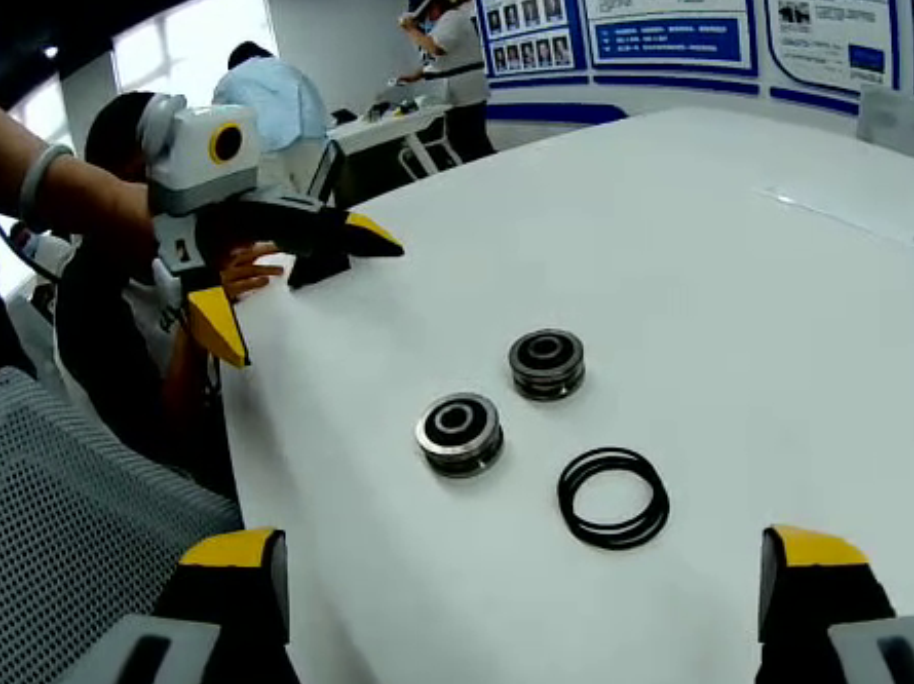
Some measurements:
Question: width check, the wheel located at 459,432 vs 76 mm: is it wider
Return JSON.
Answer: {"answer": false}

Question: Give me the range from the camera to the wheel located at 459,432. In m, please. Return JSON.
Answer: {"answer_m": 0.198}

